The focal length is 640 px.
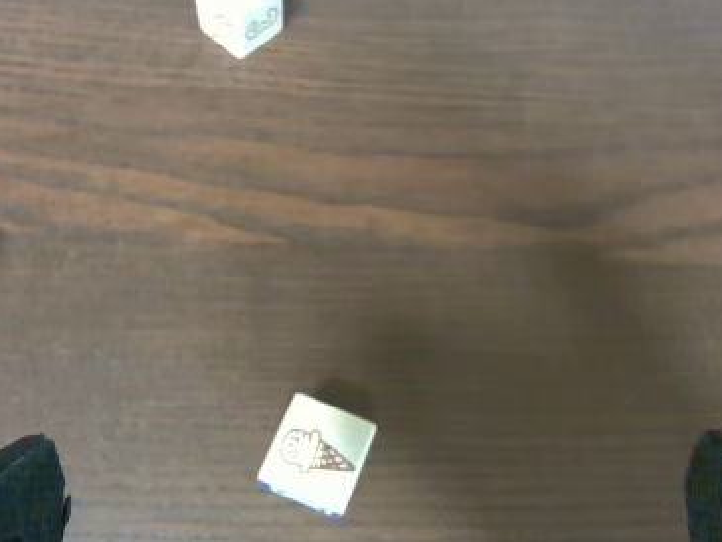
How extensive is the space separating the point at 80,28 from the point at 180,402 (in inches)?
7.53

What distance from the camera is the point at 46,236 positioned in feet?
0.862

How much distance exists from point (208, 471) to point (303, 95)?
17.2 cm

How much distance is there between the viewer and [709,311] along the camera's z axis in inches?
10.90

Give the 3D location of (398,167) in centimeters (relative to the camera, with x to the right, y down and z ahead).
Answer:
(1.7, -4.7, 29.2)

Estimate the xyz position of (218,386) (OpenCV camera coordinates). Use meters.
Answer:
(-0.054, 0.044, 0.245)

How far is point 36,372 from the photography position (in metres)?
0.241

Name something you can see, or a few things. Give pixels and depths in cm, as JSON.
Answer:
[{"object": "ice cream drawing", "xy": [319, 451], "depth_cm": 21.0}]

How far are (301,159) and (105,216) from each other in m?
0.087

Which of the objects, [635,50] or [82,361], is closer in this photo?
[82,361]

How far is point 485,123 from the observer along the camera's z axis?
0.306 metres

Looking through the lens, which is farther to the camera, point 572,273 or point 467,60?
point 467,60

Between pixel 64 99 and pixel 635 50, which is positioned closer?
pixel 64 99

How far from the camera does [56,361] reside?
24.3 cm

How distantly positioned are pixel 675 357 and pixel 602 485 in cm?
6.5

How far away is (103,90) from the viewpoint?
294 millimetres

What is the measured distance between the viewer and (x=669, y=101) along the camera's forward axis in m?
0.323

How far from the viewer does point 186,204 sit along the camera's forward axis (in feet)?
0.898
